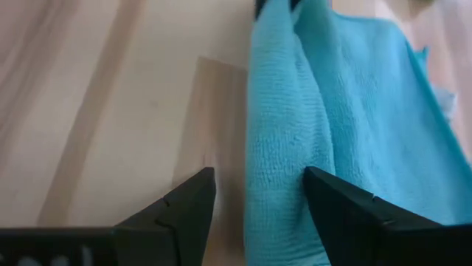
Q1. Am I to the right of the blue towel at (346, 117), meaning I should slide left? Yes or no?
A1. no

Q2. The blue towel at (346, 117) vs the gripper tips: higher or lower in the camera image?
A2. higher

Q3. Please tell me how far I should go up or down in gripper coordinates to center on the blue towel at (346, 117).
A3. up: 22 millimeters

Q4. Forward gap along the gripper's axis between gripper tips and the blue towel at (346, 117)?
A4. roughly 17 millimeters

